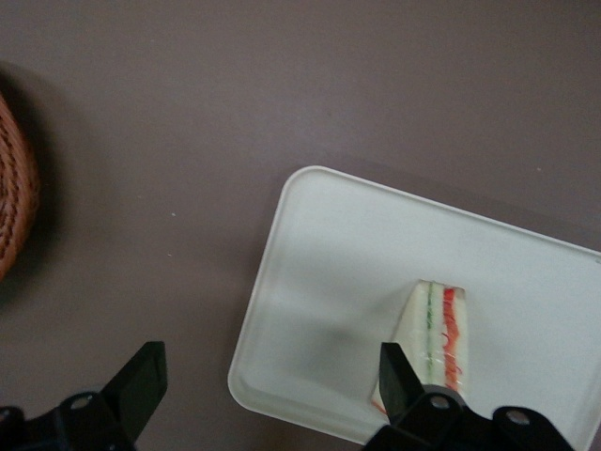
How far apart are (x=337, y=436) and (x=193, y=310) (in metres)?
0.206

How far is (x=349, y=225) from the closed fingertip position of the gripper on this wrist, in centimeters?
22.0

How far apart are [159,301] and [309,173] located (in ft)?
0.686

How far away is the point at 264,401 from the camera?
0.390 m

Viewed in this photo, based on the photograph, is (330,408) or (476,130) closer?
(476,130)

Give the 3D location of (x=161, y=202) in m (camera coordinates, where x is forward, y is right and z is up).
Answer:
(0.376, -0.146, 0.029)

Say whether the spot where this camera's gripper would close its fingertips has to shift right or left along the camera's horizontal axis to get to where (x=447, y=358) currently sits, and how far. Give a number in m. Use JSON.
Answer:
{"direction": "right", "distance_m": 0.139}

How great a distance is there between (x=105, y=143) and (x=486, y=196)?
0.389 meters

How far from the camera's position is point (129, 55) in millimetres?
361

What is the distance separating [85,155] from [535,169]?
1.485 feet

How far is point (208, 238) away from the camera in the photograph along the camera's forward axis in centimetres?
37.8

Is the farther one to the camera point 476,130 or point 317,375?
point 317,375

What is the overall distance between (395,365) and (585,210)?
34.4 centimetres

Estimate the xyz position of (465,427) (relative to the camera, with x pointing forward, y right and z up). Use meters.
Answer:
(0.098, 0.044, -0.053)

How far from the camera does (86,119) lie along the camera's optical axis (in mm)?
369

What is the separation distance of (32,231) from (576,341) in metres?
0.576

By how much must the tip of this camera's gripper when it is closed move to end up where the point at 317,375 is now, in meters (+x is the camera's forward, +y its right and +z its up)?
(0.223, 0.028, -0.102)

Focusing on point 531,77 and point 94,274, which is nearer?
point 531,77

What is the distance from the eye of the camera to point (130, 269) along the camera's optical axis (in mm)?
385

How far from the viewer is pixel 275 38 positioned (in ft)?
1.159

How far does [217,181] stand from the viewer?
371mm

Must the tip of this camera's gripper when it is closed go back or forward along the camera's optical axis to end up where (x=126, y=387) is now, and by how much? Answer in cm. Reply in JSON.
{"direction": "back", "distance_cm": 4.9}

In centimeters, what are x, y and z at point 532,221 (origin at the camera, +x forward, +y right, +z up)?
(36.0, 22.9, 0.9)

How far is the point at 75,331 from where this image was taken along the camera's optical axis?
1.297 feet

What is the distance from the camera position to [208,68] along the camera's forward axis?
359 mm
